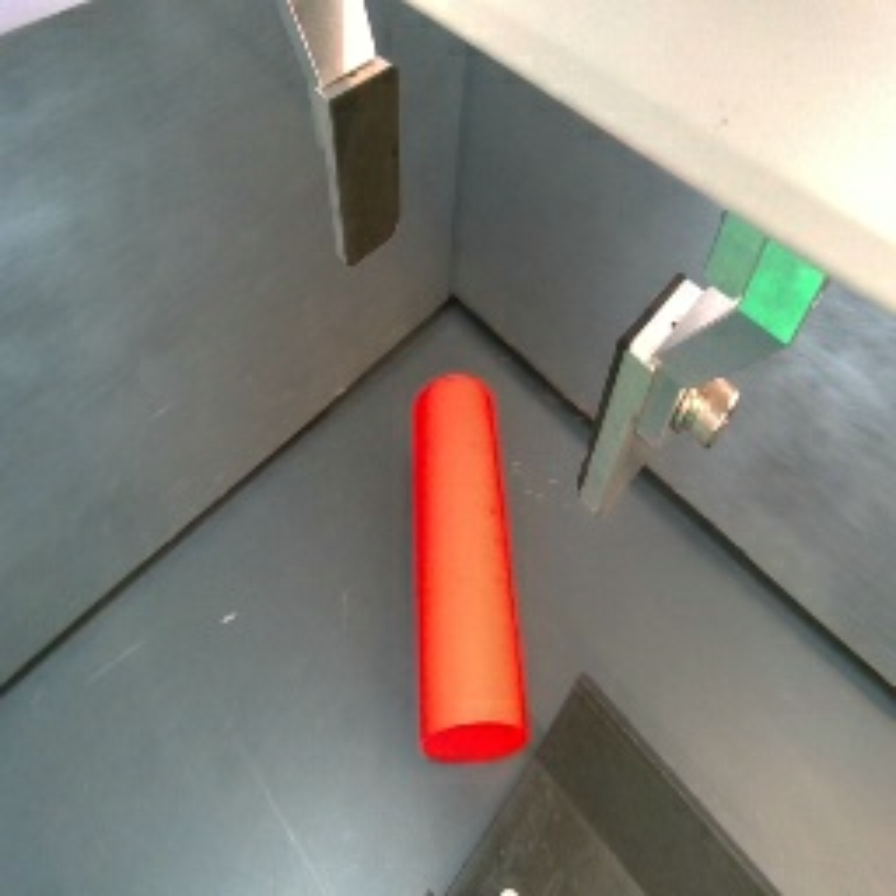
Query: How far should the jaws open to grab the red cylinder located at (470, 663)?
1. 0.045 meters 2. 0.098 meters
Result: 1.
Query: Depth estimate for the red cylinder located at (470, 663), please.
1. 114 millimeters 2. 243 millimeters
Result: 2.
